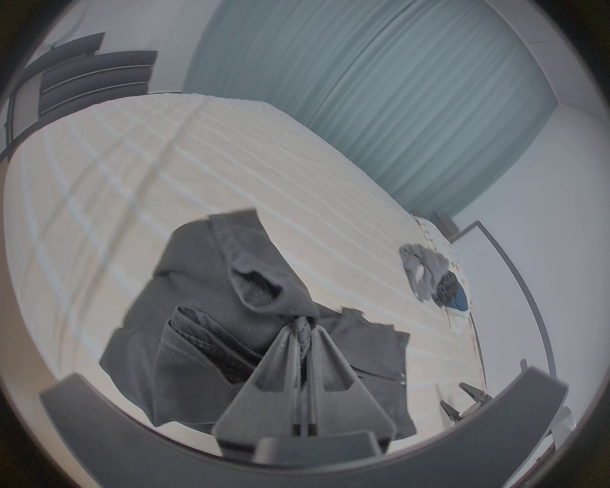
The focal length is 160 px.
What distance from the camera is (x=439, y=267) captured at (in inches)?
18.02

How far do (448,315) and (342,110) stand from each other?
1.548 m

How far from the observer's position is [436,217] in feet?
4.716

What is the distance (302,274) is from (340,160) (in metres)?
0.880

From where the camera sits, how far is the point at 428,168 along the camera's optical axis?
117.0cm

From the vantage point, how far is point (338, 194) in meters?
0.541

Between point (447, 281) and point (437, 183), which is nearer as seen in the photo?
point (447, 281)

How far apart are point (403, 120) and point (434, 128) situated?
27.0 centimetres

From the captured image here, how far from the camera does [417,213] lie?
57.10 inches

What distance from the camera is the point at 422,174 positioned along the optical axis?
4.025ft

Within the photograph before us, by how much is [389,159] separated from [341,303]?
4.787 ft

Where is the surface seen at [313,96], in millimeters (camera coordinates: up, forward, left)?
(1232, 1087, -72)

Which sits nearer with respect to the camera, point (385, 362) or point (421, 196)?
point (385, 362)

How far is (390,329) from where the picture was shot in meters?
0.260

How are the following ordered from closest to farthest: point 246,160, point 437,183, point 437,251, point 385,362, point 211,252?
point 211,252, point 385,362, point 246,160, point 437,251, point 437,183

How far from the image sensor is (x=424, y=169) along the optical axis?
3.909 feet

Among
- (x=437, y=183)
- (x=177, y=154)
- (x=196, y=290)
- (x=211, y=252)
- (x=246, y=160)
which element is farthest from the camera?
(x=437, y=183)

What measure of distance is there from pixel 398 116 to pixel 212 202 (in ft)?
5.007

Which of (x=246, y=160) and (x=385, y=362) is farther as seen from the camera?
(x=246, y=160)

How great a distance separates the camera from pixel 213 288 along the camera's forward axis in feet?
0.473

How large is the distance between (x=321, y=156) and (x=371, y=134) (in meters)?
0.819

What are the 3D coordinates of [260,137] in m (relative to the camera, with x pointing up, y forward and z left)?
(0.360, 0.488, 0.149)

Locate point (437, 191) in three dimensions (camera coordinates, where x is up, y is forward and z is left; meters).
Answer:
(0.504, 1.266, -1.266)
